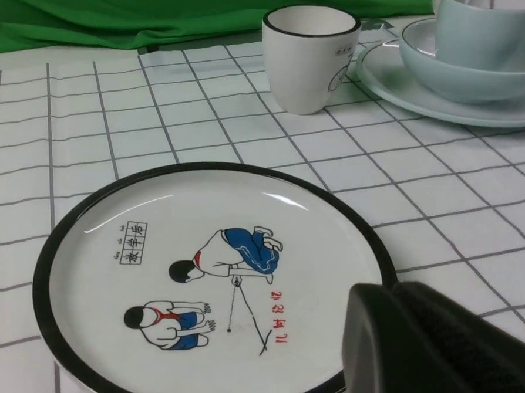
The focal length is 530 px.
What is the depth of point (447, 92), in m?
0.449
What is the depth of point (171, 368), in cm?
26.1
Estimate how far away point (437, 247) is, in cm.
33.4
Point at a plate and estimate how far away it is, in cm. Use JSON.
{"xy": [202, 263], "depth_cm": 32.0}
